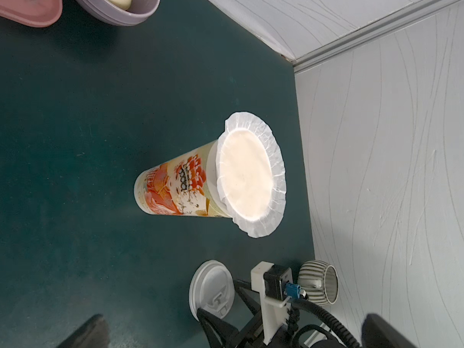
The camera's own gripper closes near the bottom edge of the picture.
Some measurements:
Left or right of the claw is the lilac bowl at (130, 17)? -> Left!
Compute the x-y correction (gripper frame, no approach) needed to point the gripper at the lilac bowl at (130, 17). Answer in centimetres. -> The alignment correction needed for the lilac bowl at (130, 17) in gripper coordinates is 12.0 cm to the left and 11.9 cm up.
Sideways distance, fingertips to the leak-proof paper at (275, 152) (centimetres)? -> 4.3 cm to the right or so.
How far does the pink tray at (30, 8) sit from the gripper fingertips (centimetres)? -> The fingertips are 35.3 cm from the pink tray at (30, 8).
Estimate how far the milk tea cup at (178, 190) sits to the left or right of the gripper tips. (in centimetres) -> 6.1 cm to the left, approximately.
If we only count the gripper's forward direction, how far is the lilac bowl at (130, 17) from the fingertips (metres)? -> The lilac bowl at (130, 17) is 0.282 m ahead.
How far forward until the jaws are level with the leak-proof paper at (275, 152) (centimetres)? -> That'd be 20.1 cm.
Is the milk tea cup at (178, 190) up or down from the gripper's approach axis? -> To aim directly at the milk tea cup at (178, 190), the end effector must shift, in its own frame, down.
